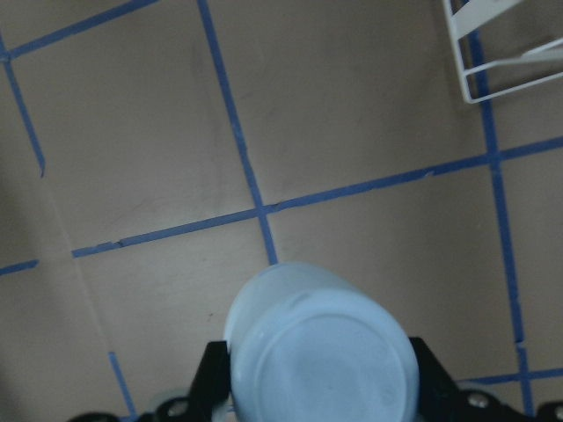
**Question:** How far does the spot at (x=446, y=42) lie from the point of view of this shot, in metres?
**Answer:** 0.373 metres or so.

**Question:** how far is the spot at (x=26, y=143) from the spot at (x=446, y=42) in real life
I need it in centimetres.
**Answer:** approx 47.0 centimetres

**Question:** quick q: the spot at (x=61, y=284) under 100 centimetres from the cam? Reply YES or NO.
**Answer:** YES

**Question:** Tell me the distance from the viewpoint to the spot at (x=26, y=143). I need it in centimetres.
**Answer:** About 48.1 centimetres from the camera.

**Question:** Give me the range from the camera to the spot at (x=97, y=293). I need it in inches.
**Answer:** Maybe 20.3 inches.

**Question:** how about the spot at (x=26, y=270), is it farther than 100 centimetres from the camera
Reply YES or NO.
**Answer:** NO

